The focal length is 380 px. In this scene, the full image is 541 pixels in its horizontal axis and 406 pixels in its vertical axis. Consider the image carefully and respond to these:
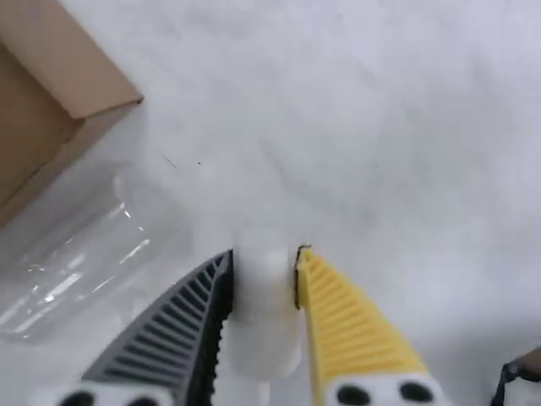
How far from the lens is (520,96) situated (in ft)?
0.54

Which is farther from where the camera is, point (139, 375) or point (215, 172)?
point (215, 172)

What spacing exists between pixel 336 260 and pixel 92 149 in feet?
0.42

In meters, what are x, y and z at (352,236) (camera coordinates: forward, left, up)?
(0.188, -0.040, -0.016)

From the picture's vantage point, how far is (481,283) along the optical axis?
0.20 metres

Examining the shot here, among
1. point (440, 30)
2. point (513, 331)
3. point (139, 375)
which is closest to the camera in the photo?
point (139, 375)

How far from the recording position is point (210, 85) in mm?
164

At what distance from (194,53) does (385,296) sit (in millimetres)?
150

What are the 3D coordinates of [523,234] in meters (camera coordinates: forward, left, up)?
(0.187, -0.124, -0.015)

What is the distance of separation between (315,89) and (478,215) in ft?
0.32

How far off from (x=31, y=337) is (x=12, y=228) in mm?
65

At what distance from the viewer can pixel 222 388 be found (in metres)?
0.22

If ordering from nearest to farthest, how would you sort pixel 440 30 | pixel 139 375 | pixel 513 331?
pixel 139 375 < pixel 440 30 < pixel 513 331

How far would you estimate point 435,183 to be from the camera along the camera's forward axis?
178 mm

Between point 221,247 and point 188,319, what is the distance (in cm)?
9.3

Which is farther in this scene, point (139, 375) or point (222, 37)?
point (222, 37)

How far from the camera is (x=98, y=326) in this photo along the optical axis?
208 millimetres

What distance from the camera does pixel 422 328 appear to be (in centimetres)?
20.7

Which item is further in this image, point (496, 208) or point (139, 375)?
point (496, 208)

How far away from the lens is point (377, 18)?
0.505 feet

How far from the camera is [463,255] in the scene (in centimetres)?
19.1

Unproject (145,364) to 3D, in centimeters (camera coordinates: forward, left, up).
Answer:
(8.3, 2.7, -3.5)

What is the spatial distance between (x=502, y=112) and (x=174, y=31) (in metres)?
0.14
